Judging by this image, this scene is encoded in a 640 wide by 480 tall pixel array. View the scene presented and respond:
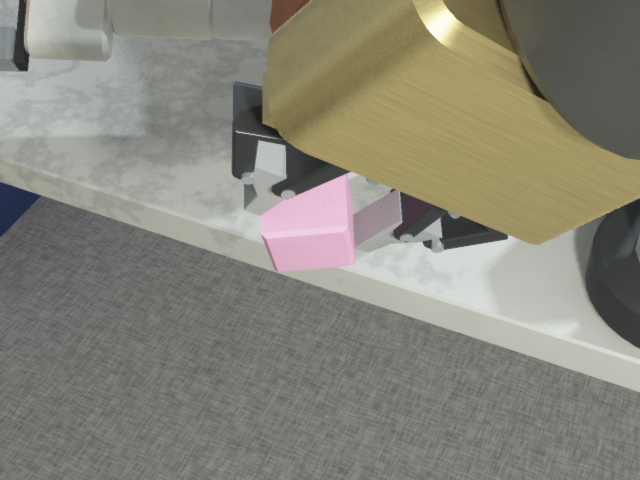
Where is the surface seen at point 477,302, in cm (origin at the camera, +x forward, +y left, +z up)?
(64.2, -10.5, -4.1)

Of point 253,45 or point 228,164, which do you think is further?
point 253,45

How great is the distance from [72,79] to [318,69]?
24.93 inches

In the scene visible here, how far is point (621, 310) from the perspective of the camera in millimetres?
603

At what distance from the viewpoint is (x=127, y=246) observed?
1980mm

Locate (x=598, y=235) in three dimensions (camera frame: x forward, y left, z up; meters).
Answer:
(0.638, -0.183, 0.003)

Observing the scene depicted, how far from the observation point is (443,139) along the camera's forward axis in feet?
0.835

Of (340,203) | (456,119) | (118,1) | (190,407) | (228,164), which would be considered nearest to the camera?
(456,119)

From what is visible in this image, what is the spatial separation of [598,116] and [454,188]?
0.195ft

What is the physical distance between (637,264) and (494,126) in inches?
15.80

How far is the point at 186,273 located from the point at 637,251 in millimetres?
1384

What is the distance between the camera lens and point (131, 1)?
651mm

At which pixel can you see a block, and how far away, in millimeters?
(311, 229), 313 millimeters

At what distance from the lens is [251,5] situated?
656 millimetres

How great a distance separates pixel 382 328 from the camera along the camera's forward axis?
71.40 inches

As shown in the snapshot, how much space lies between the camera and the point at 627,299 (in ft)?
1.961

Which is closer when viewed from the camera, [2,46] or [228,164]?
[2,46]

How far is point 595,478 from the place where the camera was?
1.580 metres
